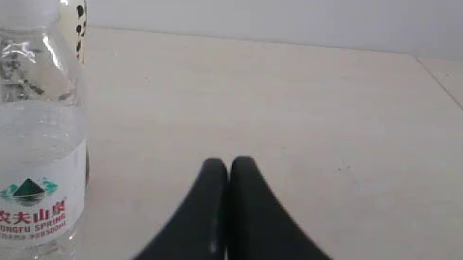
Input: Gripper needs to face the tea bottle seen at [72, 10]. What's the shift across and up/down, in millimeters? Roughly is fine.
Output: 102 millimeters to the left / 0 millimeters up.
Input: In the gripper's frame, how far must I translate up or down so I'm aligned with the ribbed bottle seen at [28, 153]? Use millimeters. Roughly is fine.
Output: 53 millimeters down.
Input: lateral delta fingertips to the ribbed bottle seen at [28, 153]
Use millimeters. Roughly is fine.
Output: 103 millimeters to the left.
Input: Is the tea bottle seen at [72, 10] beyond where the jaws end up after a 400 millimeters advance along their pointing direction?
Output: No.
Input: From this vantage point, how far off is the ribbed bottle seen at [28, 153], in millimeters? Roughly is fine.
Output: Roughly 239 millimeters.
